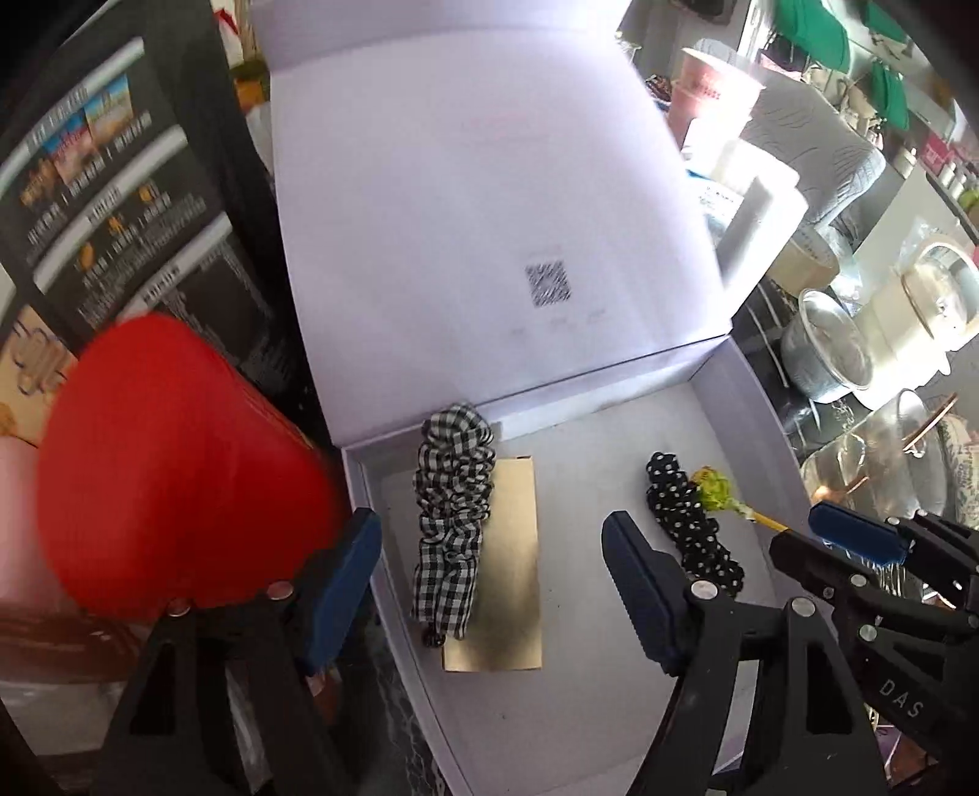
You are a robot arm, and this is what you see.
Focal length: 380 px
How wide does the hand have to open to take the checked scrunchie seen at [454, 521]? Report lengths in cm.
2.6cm
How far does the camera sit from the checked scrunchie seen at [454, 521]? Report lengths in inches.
5.5in
